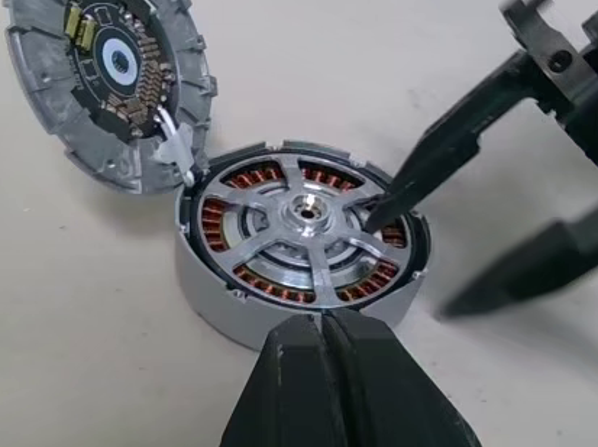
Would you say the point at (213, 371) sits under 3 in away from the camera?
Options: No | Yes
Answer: No
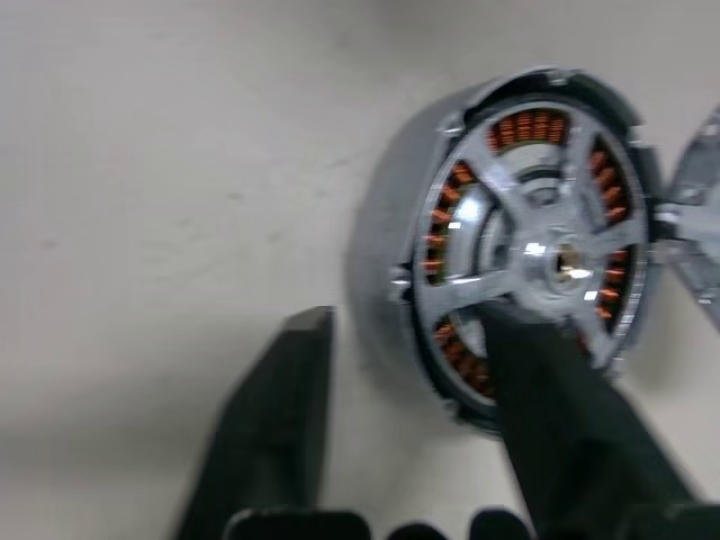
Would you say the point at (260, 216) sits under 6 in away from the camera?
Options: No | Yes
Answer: Yes
